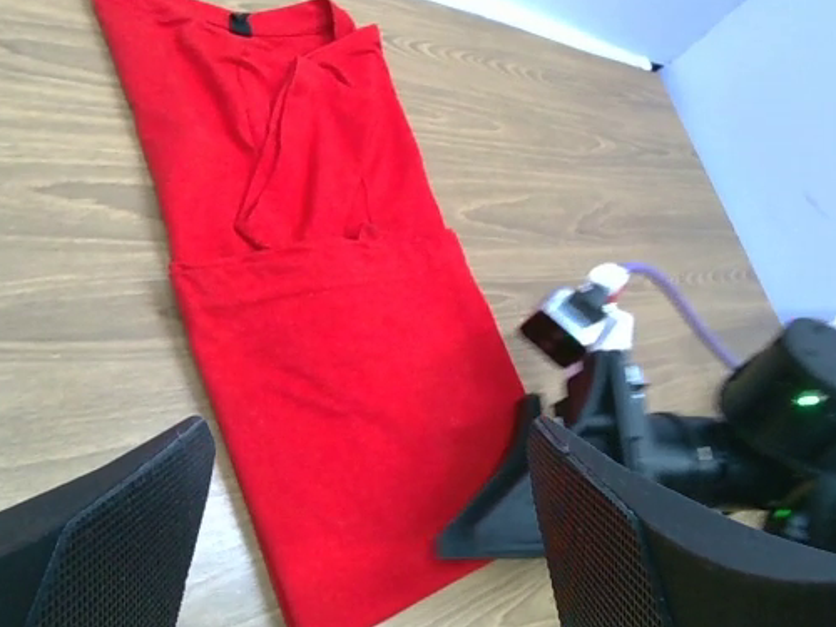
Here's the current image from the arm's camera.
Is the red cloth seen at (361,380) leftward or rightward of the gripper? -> left
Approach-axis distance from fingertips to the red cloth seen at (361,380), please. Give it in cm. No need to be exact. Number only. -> 15
